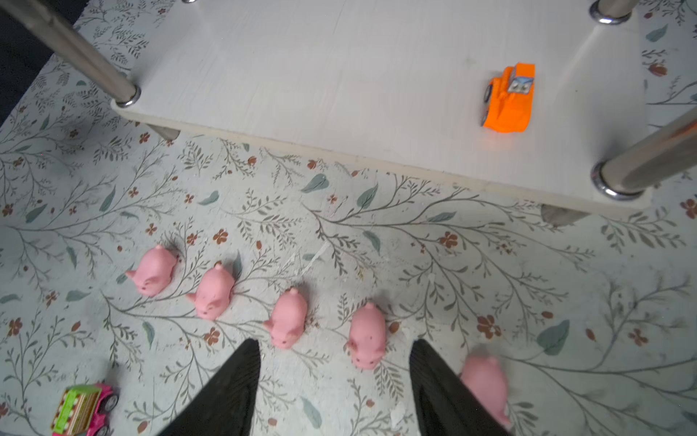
[request] What is the depth value of the orange vehicle seen at (509, 100)? Reply in plain English.
[reply] That's 177 millimetres.
[request] What is the depth value of the point at (280, 374)? Reply in plain English.
[reply] That's 224 millimetres.
[request] What is the depth value of the point at (264, 32)? Reply in plain English.
[reply] That's 276 millimetres.
[request] What is the depth value of the point at (386, 202)? Reply in plain English.
[reply] That's 261 millimetres.
[request] What is the depth value of the point at (269, 391)? Reply in plain English.
[reply] That's 221 millimetres.
[request] What is the depth value of the point at (509, 187)? Reply in plain English.
[reply] That's 184 millimetres.
[request] What's the straight distance from the point at (264, 32) over to the orange vehicle seen at (509, 100)? Reply in plain English.
[reply] They're about 257 millimetres apart.
[request] What distance separates the point at (249, 262) from the camera? Reply in plain English.
[reply] About 262 millimetres from the camera.
